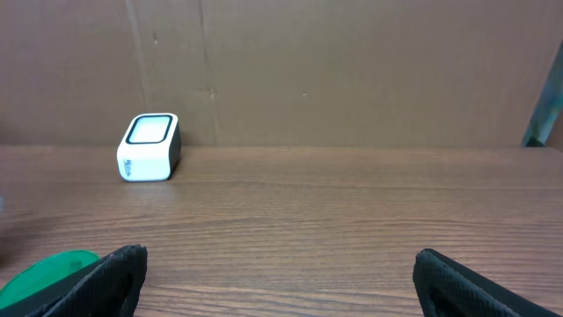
What move in the plane at right angles to the fingers makes the tool tip face the green lid seen at <63, 263> head-on?
a. 0.174 meters right; 0.101 meters up
b. 0.174 meters left; 0.101 meters down
c. 0.174 meters right; 0.101 meters down
d. 0.174 meters left; 0.101 meters up
Answer: b.
Is the green lid seen at <63, 263> beyond where the jaws end up after a 0.2 meters advance along their pointing direction?
a. No
b. Yes
Answer: a.
